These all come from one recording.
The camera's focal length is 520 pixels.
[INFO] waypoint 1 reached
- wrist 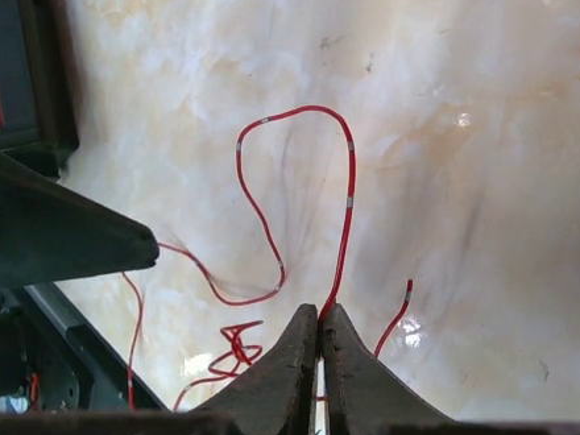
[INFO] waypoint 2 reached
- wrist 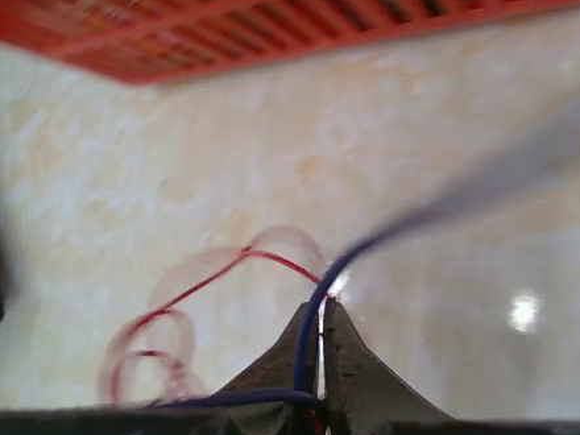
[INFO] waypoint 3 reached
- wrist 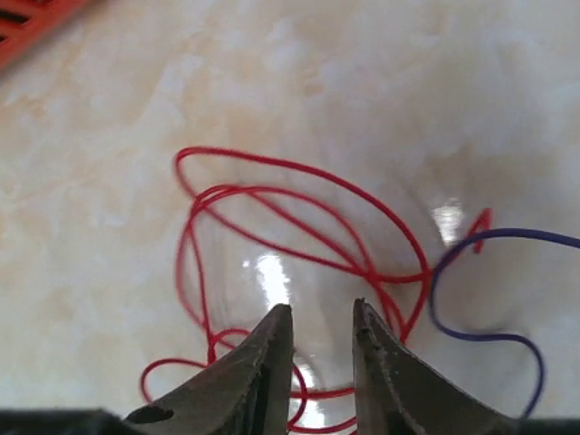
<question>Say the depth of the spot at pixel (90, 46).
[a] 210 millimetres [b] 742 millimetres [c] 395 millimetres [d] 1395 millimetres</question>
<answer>a</answer>
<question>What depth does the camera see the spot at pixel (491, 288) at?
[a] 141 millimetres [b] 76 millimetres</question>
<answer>a</answer>
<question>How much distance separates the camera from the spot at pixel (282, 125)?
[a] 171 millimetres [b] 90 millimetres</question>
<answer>a</answer>
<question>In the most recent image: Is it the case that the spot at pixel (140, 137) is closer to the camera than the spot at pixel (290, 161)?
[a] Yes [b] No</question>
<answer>b</answer>
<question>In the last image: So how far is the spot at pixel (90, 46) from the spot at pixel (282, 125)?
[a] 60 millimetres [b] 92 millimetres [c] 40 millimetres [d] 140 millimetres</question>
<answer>b</answer>
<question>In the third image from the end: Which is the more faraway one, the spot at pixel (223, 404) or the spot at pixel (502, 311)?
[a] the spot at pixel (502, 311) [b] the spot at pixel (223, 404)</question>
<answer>a</answer>
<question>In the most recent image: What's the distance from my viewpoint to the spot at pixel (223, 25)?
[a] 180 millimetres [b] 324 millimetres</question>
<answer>a</answer>
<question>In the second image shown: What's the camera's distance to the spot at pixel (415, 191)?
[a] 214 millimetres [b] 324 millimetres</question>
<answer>a</answer>
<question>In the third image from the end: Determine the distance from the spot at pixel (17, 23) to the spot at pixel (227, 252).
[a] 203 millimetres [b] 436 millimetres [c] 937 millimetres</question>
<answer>a</answer>
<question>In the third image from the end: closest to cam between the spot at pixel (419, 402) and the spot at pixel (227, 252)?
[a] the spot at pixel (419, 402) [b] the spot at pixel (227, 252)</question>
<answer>a</answer>
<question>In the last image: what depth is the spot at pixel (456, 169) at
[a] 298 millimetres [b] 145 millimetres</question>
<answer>b</answer>
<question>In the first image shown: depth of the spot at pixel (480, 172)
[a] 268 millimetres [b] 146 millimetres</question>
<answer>b</answer>
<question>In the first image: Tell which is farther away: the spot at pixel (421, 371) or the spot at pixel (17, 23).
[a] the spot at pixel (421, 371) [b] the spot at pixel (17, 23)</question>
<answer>b</answer>
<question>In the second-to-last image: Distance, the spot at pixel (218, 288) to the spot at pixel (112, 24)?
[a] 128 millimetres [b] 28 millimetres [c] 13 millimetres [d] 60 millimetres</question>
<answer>a</answer>
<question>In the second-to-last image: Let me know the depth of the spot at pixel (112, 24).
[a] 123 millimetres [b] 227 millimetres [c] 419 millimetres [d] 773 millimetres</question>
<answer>b</answer>
